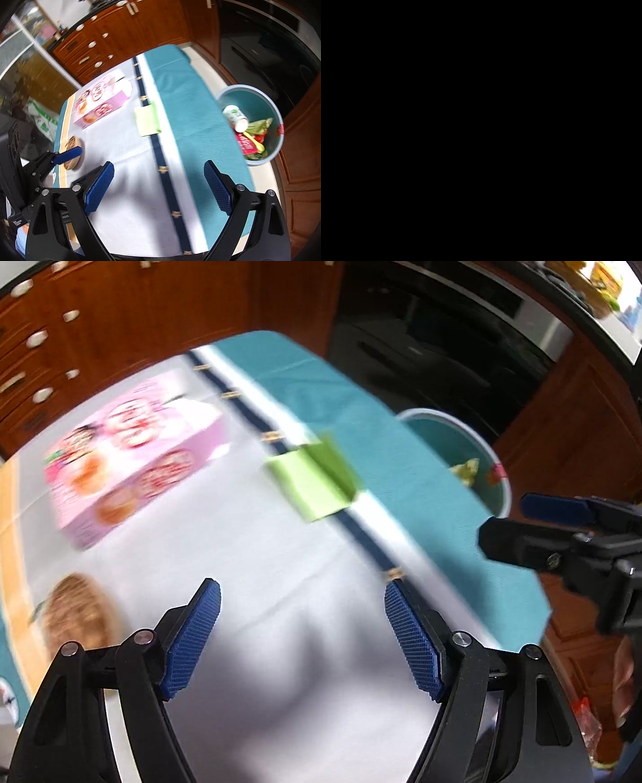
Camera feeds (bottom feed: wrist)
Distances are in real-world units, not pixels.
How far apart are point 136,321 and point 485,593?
120.5 cm

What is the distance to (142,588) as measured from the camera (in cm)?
17.2

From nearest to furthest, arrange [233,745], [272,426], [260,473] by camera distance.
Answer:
[233,745], [260,473], [272,426]

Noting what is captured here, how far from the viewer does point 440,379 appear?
548 millimetres

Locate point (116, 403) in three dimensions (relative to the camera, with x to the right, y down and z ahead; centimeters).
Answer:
(-19.6, -11.4, 19.1)

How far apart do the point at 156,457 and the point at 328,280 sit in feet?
2.535

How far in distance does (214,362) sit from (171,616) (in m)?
0.353

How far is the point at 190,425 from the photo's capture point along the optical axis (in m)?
0.200

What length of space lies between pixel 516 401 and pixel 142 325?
1185 mm

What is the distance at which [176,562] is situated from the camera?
188mm

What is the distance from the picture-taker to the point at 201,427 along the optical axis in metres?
0.203

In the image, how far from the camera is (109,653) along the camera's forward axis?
59mm

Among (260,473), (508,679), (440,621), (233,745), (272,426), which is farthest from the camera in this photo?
(272,426)

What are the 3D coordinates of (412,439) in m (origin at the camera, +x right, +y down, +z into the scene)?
(0.105, -0.092, 0.290)

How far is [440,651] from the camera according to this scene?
68mm

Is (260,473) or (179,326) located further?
(179,326)

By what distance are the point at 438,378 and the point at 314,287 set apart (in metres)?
0.484

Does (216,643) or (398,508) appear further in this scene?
(398,508)

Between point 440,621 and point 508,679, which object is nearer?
point 508,679

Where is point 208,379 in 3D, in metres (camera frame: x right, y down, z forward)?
(-0.139, -0.177, 0.289)

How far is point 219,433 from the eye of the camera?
22.4cm

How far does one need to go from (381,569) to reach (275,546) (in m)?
0.086

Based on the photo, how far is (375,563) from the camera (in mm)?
216
